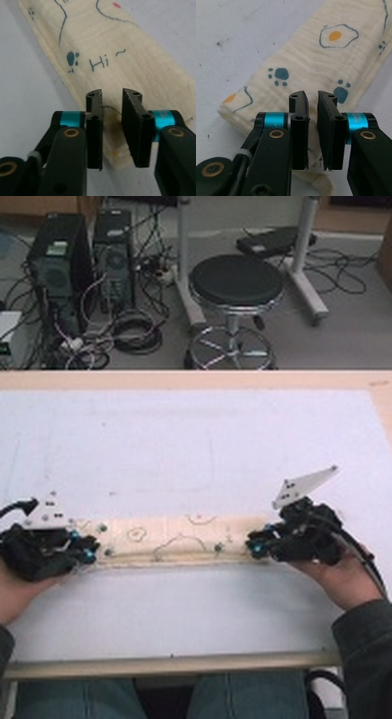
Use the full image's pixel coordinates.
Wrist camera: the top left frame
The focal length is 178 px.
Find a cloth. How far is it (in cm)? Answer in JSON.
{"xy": [117, 49], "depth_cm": 13.7}
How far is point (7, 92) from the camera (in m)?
0.153
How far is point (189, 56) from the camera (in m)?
0.140
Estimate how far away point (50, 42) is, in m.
0.162
